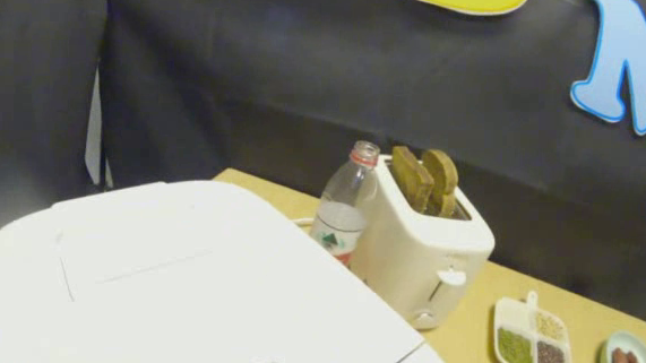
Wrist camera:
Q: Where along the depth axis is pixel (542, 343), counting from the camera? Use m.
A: 0.465
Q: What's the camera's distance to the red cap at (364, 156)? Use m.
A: 0.440
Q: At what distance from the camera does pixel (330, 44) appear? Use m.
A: 0.589
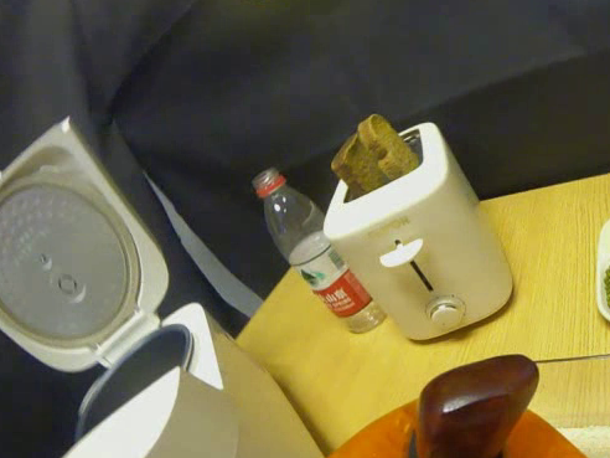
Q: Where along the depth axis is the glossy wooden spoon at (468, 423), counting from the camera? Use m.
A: 0.074
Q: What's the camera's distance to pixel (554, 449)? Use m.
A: 0.078
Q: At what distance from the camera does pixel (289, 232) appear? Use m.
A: 0.388
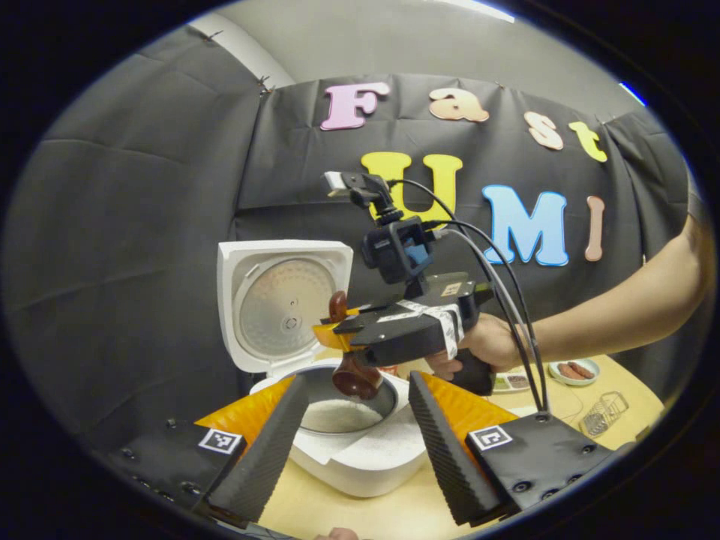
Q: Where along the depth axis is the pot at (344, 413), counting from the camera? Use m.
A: 0.414
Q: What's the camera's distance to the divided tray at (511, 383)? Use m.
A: 0.531
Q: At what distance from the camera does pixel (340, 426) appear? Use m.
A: 0.369
